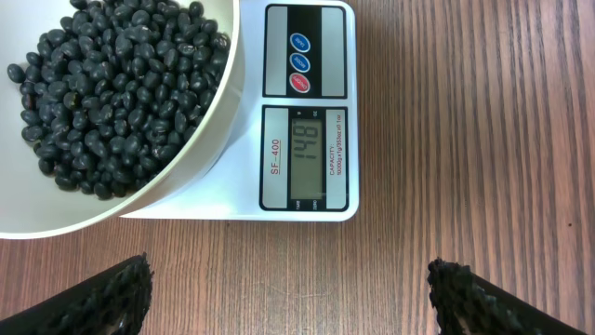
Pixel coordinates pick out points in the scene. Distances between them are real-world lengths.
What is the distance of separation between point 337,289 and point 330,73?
5.62 inches

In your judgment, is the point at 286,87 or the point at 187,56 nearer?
the point at 187,56

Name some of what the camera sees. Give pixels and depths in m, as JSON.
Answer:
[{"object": "round plain white bowl", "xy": [203, 140], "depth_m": 0.117}, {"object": "small white rectangular digital scale", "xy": [307, 122], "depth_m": 0.196}]

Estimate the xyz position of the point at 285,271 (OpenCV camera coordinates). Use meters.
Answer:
(-0.008, 0.069, 0.202)

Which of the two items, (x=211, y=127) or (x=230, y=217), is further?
(x=230, y=217)

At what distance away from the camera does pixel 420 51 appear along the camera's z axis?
0.712 ft

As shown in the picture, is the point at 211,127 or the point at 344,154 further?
the point at 344,154

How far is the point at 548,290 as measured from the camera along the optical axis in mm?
188

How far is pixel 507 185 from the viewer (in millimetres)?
199

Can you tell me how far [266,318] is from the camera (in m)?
0.199

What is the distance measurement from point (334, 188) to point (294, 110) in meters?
0.057

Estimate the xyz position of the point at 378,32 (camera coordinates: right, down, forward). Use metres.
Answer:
(0.059, -0.101, 0.222)

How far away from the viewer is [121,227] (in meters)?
0.215

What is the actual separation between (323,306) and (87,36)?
22.0cm

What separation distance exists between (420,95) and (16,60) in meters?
0.258

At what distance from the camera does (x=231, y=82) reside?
0.397 feet

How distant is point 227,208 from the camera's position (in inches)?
7.46

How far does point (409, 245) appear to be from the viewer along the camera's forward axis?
7.81 inches
